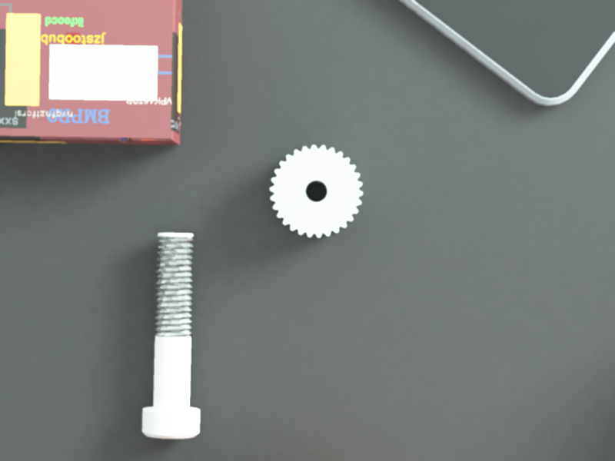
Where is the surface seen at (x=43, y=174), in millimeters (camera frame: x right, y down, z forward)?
(-88, -19, 567)

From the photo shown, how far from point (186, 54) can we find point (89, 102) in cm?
4.4

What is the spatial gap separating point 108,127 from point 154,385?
86 millimetres

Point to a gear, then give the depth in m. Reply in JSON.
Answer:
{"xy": [325, 174], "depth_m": 0.546}

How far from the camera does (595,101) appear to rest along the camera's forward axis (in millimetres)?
567

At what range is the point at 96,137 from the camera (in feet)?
1.768

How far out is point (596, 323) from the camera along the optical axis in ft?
1.861

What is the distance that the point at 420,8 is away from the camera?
0.559m

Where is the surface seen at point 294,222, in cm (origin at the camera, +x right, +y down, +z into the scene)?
(-0.4, -0.3, 54.6)

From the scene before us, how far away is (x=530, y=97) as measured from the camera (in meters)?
0.561

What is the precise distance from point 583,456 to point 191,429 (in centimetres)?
13.1

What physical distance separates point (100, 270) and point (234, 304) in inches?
1.82

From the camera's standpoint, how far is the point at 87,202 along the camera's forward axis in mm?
567

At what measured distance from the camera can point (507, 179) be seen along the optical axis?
0.567m

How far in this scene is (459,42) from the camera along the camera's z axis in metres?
0.560
